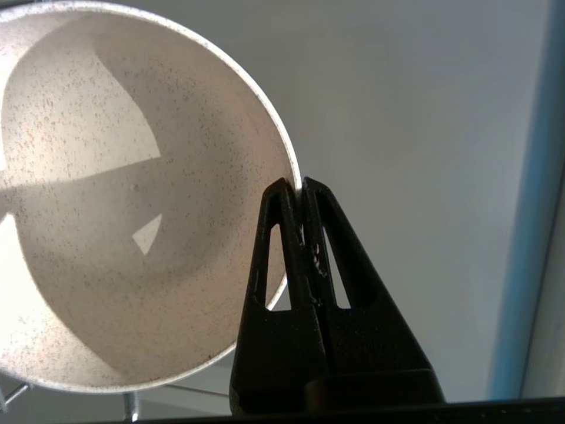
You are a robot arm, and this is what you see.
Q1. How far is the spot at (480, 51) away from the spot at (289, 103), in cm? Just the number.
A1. 9.8

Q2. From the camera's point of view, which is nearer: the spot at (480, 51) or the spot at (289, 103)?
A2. spot at (480, 51)

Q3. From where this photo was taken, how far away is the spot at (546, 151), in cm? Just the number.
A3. 19.7

